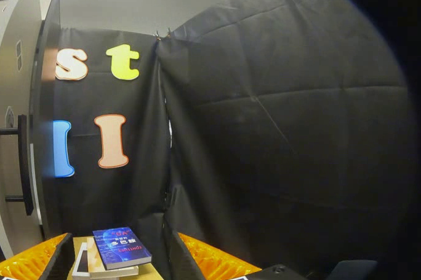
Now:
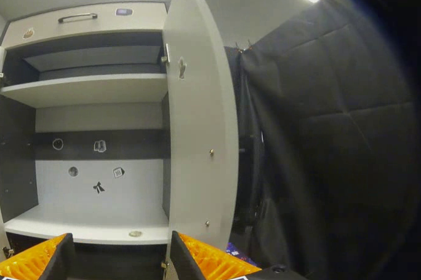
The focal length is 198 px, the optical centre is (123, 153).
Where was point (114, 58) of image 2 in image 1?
hidden
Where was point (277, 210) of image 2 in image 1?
[187, 197]
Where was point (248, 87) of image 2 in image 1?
[160, 73]
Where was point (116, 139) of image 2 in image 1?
hidden
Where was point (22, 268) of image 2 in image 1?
on the gripper
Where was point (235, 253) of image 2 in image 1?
[132, 241]
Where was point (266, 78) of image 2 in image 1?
[177, 64]
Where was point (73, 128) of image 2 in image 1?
out of view
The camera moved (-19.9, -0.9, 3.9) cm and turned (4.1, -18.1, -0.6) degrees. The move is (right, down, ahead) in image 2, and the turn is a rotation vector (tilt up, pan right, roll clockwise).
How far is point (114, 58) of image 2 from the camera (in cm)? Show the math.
Same point in image 1: hidden, so can't triangulate
Depth ≈ 63.2 cm
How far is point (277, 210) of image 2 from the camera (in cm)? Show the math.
Same point in image 1: (187, 197)
Lens distortion: too large to triangulate
Depth ≈ 78.2 cm
